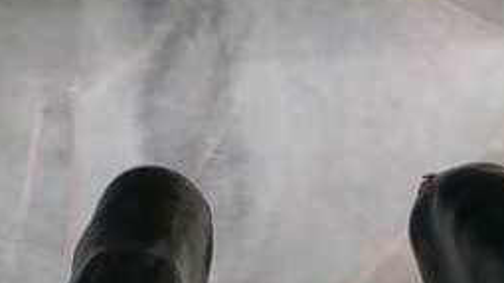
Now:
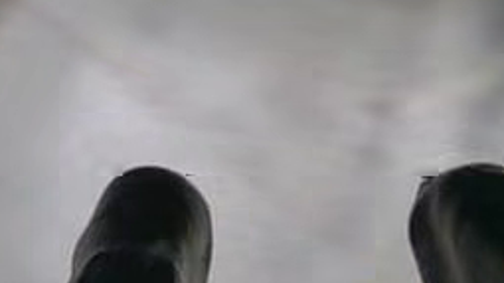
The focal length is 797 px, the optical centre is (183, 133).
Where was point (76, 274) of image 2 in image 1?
on the gripper
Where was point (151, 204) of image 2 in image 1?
on the gripper
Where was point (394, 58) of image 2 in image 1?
[56, 58]
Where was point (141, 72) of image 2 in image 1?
out of view
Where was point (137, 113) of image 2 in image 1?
out of view
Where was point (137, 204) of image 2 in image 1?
on the gripper
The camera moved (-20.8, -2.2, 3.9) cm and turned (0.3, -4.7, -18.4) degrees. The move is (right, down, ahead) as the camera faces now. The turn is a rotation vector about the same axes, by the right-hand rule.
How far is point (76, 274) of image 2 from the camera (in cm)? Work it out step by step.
Same point in image 1: it moves with the camera, so can't triangulate
Depth ≈ 7.9 cm
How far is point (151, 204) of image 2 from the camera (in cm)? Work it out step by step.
Same point in image 1: it moves with the camera, so can't triangulate
Depth ≈ 9.2 cm
